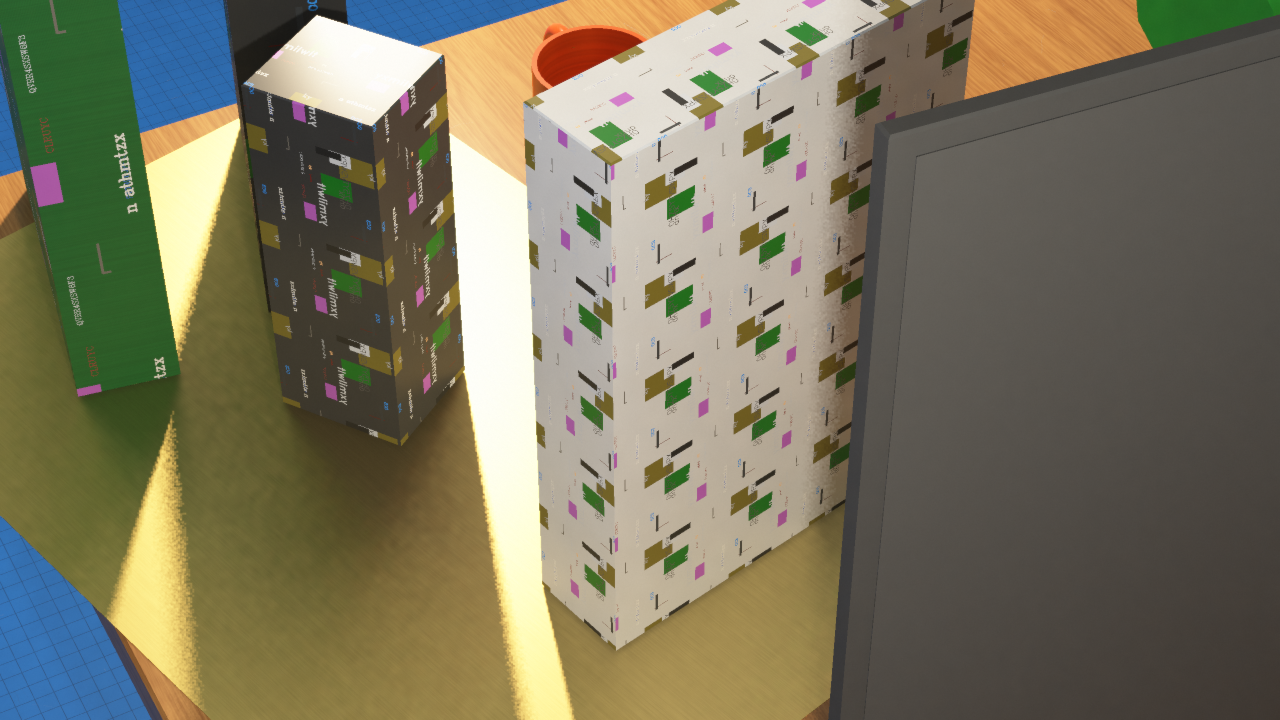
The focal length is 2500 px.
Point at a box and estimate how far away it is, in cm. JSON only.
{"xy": [358, 225], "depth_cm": 119.4}
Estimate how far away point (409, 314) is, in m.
1.245
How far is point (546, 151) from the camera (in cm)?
102.2
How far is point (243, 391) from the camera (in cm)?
131.7
